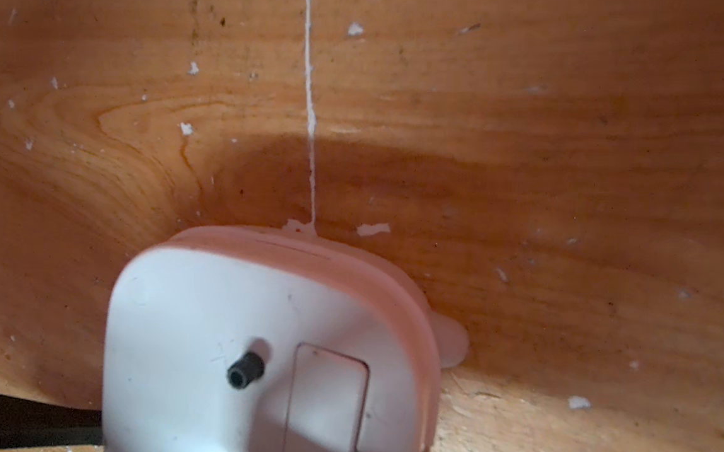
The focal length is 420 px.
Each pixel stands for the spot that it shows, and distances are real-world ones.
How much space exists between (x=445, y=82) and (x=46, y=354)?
0.627ft

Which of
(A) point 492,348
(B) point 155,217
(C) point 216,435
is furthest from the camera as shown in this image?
(B) point 155,217

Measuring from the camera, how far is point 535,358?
0.123 meters

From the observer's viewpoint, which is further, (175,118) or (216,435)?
(175,118)

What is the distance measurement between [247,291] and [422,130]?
6.5 centimetres

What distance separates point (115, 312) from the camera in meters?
0.108

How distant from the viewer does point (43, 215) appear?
0.527 feet

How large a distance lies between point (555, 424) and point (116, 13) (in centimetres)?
18.7

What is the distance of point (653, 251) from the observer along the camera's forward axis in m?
0.116

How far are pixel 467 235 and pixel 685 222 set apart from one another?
0.157 feet

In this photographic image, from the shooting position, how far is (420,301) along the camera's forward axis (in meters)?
0.120

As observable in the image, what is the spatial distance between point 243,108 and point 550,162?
0.090 metres

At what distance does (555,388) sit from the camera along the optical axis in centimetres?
12.2

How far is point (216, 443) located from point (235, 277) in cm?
4.2

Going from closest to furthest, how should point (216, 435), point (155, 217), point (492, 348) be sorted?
1. point (216, 435)
2. point (492, 348)
3. point (155, 217)

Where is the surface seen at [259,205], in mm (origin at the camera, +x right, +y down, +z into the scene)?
(-35, -6, 138)

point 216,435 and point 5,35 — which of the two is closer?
point 216,435

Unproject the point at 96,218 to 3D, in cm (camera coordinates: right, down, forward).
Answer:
(-10.5, -0.3, 15.4)

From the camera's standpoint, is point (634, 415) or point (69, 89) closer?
point (634, 415)

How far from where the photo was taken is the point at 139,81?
145 millimetres

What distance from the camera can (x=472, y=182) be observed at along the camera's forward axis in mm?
123

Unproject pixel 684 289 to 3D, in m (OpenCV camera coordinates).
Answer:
(0.076, 0.015, 0.115)

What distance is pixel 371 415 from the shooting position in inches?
3.65
